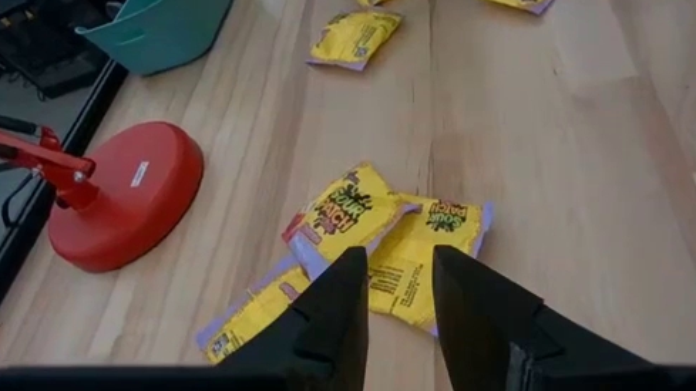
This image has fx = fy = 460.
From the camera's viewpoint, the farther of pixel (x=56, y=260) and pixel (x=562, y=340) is pixel (x=56, y=260).
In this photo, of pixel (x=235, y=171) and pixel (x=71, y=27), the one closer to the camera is pixel (x=235, y=171).
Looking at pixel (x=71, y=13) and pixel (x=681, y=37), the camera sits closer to pixel (x=681, y=37).
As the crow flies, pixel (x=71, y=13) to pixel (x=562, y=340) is two thousand eight hundred thirty-nine millimetres.
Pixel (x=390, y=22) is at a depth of four hundred three millimetres.
